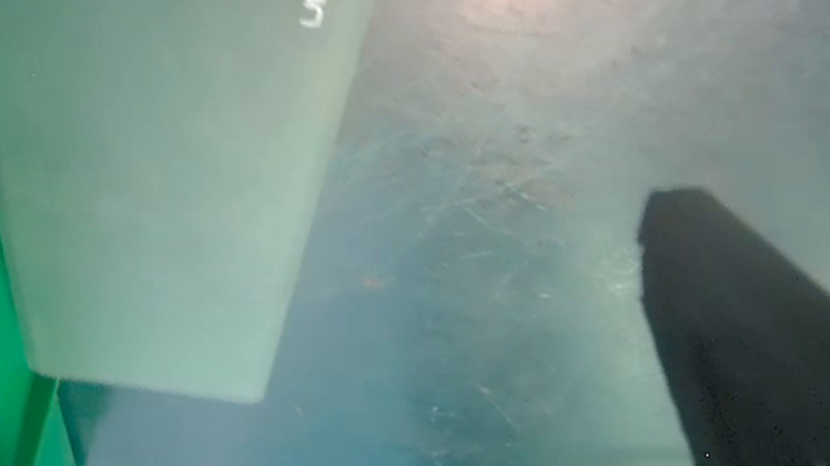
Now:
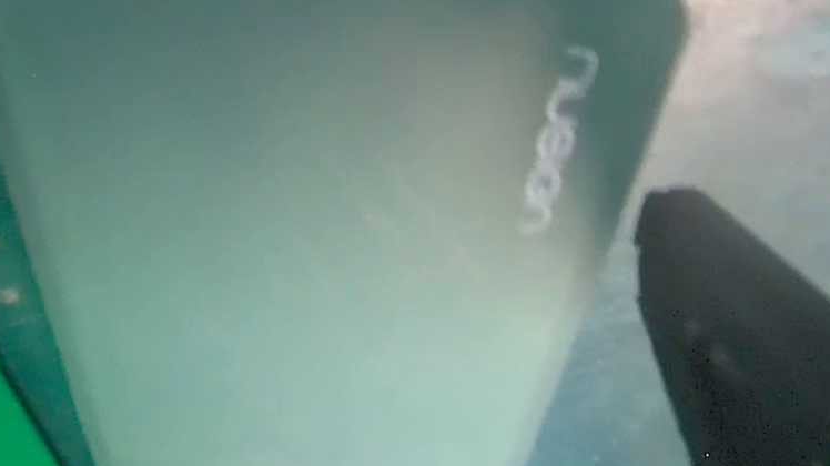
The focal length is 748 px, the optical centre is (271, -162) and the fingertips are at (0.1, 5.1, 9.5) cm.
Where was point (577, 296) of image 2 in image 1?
[342, 77]
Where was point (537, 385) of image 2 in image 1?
[318, 152]
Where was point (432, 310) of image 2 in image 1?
[244, 88]
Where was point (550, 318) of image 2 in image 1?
[326, 96]
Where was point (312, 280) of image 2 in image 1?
[160, 58]
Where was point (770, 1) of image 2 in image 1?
out of view
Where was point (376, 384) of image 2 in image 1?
[203, 141]
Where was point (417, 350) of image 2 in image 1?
[234, 121]
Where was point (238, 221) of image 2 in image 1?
[108, 7]
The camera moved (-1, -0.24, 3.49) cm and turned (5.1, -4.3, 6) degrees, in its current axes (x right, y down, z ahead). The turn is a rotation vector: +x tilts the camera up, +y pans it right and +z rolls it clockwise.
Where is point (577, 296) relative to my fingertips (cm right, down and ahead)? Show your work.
Match in image 1: (342, 77)
Lens distortion: small
With the camera's turn undone = (342, 77) rotated by (-5.1, 4.3, -6) degrees = (432, 144)
Shift in y = 144 - 296 = -152 px
Pixels from centre = 144 - (-162) = 306 px
Depth = (focal length * move down - pixels from centre * move ahead) / shift = (748 * (-0.24) - 306 * 3.49) / (-152) = (-179.52 - 1067.94) / (-152) = -1247.46 / (-152) = 8.2 cm
Right of the camera: about 3.4 cm
Down from the camera: about 4.7 cm
From the fingertips = (right, down, depth) - fingertips = (3.4, 4.7, 8.2) - (0.1, 5.1, 9.5) = (3.3, -0.4, -1.3) cm
Would the fingertips close on that exact spot? maybe
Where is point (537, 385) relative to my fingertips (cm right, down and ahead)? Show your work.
Match in image 1: (318, 152)
Lens distortion: small
With the camera's turn undone = (318, 152) rotated by (-5.1, 4.3, -6) degrees = (416, 227)
Shift in y = 227 - 385 = -158 px
Pixels from centre = 227 - (-162) = 389 px
Depth = (focal length * move down - pixels from centre * move ahead) / shift = (748 * (-0.24) - 389 * 3.49) / (-158) = (-179.52 - 1357.61) / (-158) = -1537.13 / (-158) = 9.7 cm
Right of the camera: about 3.5 cm
Down from the camera: about 6.7 cm
From the fingertips = (right, down, depth) - fingertips = (3.5, 6.7, 9.7) - (0.1, 5.1, 9.5) = (3.4, 1.6, 0.2) cm
Would the fingertips close on that exact spot? maybe
